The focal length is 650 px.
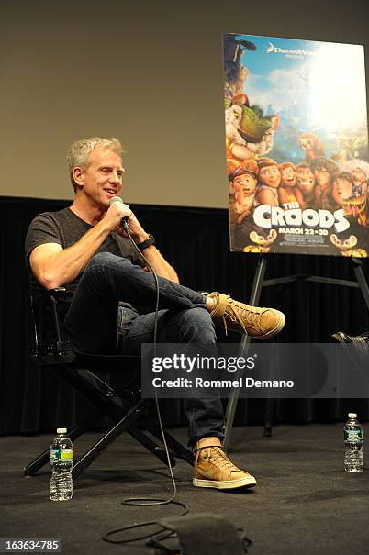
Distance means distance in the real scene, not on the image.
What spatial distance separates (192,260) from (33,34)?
166cm

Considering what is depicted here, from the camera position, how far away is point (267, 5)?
427 centimetres

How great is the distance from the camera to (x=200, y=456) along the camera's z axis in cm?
196

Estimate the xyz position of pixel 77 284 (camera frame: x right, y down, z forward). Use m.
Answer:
(-0.36, 0.02, 2.18)

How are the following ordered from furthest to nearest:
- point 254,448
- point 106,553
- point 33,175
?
point 33,175 → point 254,448 → point 106,553

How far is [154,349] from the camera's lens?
212 cm

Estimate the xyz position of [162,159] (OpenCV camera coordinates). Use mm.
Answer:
(-135, -739, 4070)

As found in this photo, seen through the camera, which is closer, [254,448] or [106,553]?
[106,553]

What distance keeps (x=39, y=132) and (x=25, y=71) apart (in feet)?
1.23

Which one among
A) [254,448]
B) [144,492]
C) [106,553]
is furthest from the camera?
[254,448]

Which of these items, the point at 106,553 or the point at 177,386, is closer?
the point at 106,553

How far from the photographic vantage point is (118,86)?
4.02 meters

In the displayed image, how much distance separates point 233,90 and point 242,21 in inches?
57.9

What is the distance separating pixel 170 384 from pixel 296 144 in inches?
54.3

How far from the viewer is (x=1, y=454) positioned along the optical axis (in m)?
2.94

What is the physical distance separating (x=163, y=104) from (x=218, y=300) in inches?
91.3

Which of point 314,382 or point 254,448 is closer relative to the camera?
point 254,448

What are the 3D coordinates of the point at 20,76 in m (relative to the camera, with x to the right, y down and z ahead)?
(-0.97, -1.19, 3.87)

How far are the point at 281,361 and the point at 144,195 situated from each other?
54.0 inches

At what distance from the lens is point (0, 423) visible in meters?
3.70

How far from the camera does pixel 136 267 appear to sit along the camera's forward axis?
196cm

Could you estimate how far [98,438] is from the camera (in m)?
3.52

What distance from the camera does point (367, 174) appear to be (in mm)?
3093
